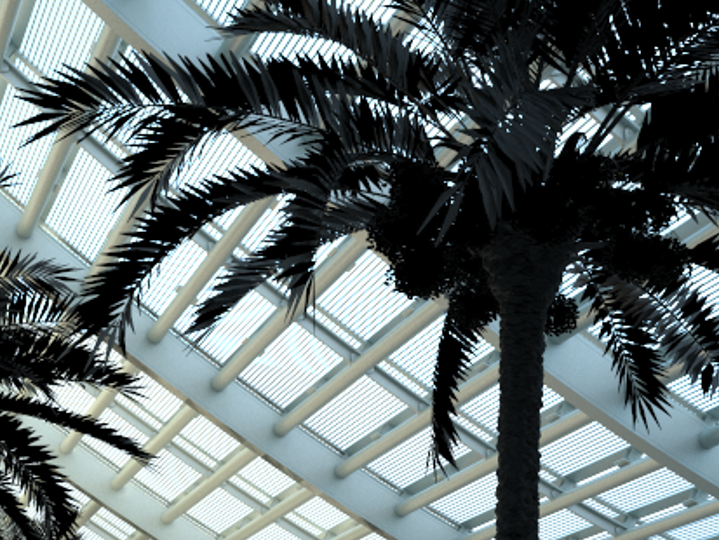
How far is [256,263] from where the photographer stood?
979 centimetres

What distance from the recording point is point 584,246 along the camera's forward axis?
857 cm

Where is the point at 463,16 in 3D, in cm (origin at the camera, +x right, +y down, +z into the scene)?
(52, -118, 790)

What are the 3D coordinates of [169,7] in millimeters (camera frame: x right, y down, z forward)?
(-1599, -2163, 14566)

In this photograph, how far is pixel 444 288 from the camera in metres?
8.99

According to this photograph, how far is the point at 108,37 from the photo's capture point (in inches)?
602

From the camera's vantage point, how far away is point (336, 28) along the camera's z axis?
8.27 metres

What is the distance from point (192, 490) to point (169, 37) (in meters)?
11.2

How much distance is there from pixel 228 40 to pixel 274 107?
19.9 feet

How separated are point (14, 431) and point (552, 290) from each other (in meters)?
5.76

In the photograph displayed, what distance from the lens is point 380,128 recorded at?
7699mm

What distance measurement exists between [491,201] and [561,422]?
993 centimetres

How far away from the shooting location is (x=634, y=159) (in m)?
9.27

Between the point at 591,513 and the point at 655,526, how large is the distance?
0.99 metres

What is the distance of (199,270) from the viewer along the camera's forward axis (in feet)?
58.3

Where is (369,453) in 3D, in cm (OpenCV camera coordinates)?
(10, 222, 1914)

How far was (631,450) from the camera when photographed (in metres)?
16.8

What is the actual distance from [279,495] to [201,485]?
1.21 meters
